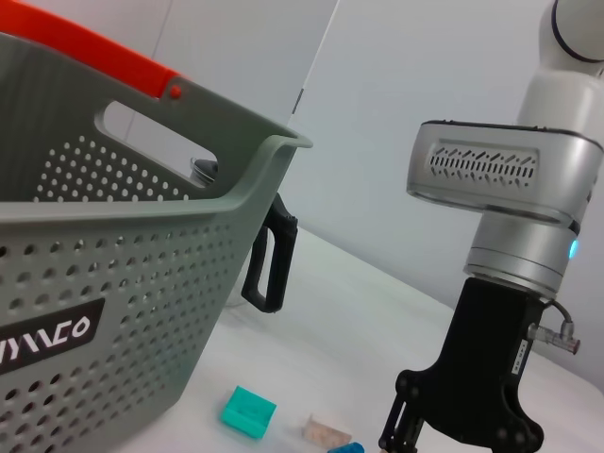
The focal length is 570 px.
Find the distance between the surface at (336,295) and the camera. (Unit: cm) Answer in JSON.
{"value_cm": 71.6}
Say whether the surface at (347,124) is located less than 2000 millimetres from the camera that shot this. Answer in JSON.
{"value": true}
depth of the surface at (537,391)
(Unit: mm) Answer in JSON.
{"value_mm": 698}
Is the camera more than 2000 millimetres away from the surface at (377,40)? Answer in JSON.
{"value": false}
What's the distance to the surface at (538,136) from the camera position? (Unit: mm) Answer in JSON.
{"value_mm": 332}
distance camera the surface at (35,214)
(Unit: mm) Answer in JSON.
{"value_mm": 176}
